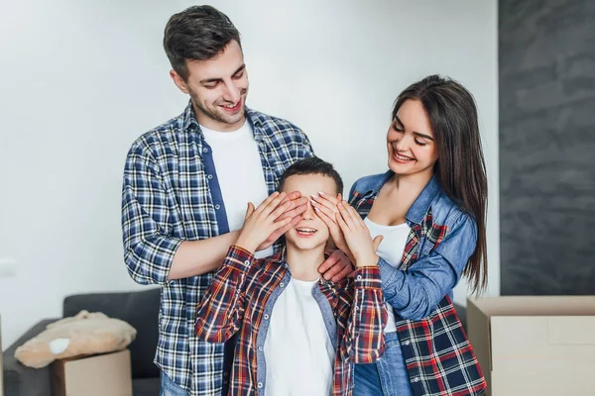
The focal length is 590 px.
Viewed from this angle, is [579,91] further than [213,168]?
Yes

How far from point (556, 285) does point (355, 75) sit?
1.45 meters

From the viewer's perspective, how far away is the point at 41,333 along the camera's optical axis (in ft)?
8.78

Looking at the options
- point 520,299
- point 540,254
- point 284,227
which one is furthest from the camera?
point 540,254

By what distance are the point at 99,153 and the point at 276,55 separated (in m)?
1.04

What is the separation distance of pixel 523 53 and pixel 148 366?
243 centimetres

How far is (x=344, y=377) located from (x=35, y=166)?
2.27 m

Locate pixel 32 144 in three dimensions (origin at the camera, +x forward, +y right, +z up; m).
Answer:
(2.99, -1.34, 0.27)

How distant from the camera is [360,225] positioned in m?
1.36

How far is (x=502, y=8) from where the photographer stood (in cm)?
318

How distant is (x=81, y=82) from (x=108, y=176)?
496mm

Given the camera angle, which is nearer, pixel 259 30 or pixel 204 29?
pixel 204 29

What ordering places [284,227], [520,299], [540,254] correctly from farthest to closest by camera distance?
[540,254], [520,299], [284,227]

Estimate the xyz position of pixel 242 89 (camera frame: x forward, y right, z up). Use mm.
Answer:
(1537, -143, 282)

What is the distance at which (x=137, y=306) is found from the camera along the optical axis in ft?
9.81

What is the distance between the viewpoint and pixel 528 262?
3006 millimetres

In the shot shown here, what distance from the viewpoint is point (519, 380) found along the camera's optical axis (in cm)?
187

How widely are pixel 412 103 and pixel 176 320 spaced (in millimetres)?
827

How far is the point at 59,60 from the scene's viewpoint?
299 cm

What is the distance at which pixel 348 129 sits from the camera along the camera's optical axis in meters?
3.19

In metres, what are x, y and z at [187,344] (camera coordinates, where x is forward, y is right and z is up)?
(1.48, -0.27, -0.37)

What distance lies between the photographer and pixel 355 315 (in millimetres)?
1326

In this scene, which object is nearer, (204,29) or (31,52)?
(204,29)
